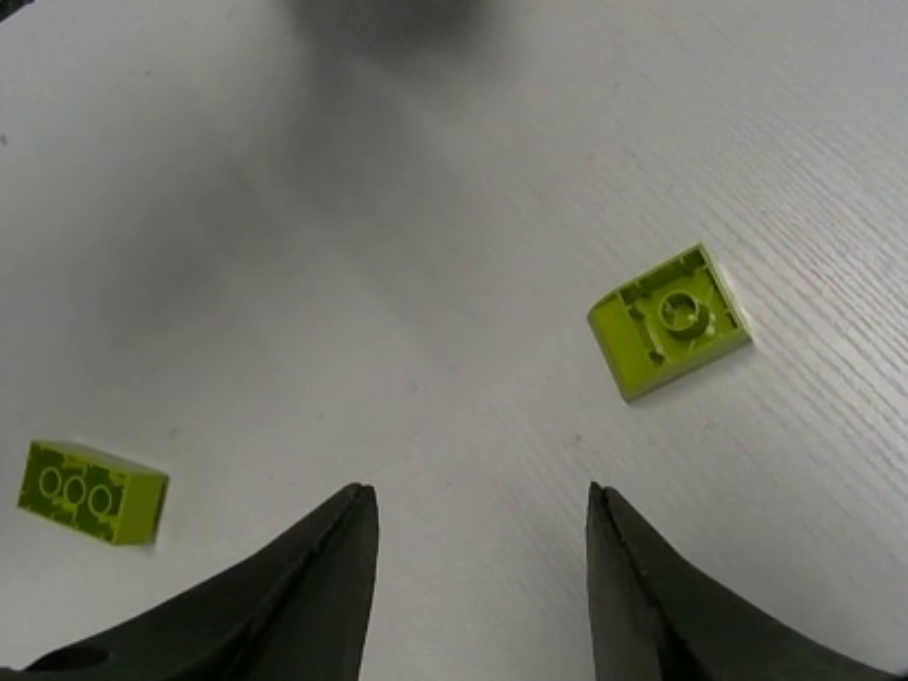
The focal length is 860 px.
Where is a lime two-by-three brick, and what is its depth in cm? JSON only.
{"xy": [101, 495], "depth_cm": 37.0}
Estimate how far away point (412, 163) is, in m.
0.34
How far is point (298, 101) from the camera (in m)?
0.37
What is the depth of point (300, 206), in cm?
36.3
